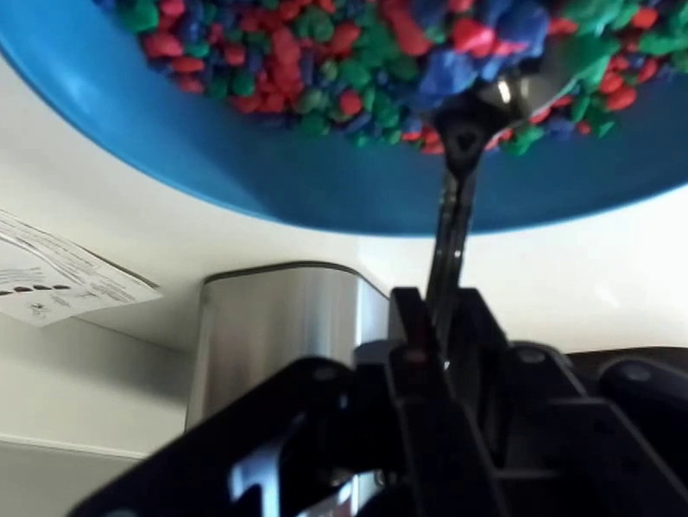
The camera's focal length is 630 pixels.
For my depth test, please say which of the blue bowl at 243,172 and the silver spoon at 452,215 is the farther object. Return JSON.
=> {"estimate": "blue bowl"}
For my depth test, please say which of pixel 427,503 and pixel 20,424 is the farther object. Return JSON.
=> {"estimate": "pixel 20,424"}
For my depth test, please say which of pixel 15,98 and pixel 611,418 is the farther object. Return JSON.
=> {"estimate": "pixel 15,98"}
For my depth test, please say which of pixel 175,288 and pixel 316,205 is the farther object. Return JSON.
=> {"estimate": "pixel 175,288"}
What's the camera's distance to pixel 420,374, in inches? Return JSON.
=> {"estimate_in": 4.8}
